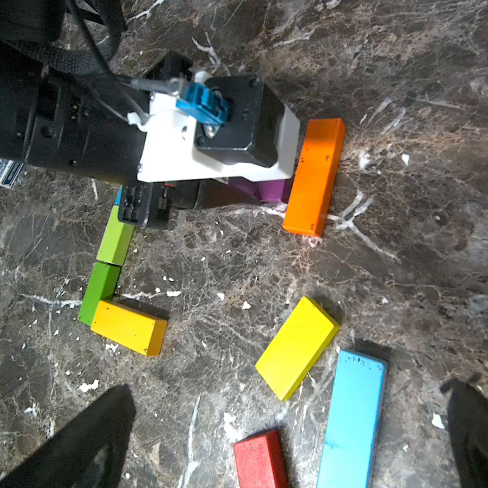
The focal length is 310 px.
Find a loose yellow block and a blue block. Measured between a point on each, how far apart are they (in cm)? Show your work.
Loose yellow block: pixel (295, 348), depth ≈ 21.5 cm
Blue block: pixel (354, 418), depth ≈ 18.6 cm
Offset across the image ≈ 4.4 cm
Depth offset = 21.5 - 18.6 = 2.9 cm
Total distance = √(offset across the image² + depth offset²) = √(4.4² + 2.9²) = 5.3 cm
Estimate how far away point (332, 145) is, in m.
0.24
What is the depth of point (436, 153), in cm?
21.8
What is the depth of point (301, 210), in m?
0.24
